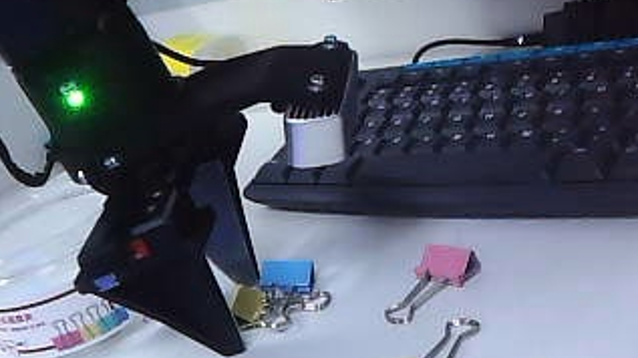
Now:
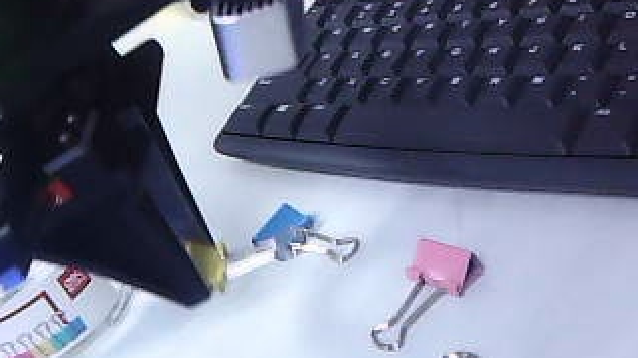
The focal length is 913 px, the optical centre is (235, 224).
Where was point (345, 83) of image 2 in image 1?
[361, 143]
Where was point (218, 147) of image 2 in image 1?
[247, 195]
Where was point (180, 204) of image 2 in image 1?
moved
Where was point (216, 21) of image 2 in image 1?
moved
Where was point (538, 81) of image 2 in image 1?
[526, 134]
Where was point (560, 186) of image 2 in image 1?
[544, 207]
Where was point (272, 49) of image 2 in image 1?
moved
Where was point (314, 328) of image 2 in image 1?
[334, 314]
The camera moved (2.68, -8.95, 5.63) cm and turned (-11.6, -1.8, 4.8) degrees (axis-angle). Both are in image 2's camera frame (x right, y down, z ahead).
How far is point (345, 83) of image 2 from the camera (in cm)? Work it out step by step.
Match in image 1: (361, 143)
Lens distortion: small
Without the rotation = (361, 143) rotated by (11.6, 1.8, -4.8) degrees = (381, -62)
Parallax in y = -62 - 83 = -145 px
Pixels from centre = -62 - 224 = -286 px
Depth = (focal length * move down - pixels from centre * move ahead) / parallax = (913 * (-8.95) - (-286) * 5.63) / (-145) = (-8171.35 - (-1610.18)) / (-145) = -6561.17 / (-145) = 45.2 cm
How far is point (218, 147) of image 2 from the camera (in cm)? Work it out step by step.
Match in image 1: (247, 195)
Lens distortion: small
Without the rotation = (247, 195) rotated by (11.6, 1.8, -4.8) degrees = (266, 4)
Parallax in y = 4 - 147 = -143 px
Pixels from centre = 4 - 224 = -220 px
Depth = (focal length * move down - pixels from centre * move ahead) / parallax = (913 * (-8.95) - (-220) * 5.63) / (-143) = (-8171.35 - (-1238.6)) / (-143) = -6932.75 / (-143) = 48.5 cm
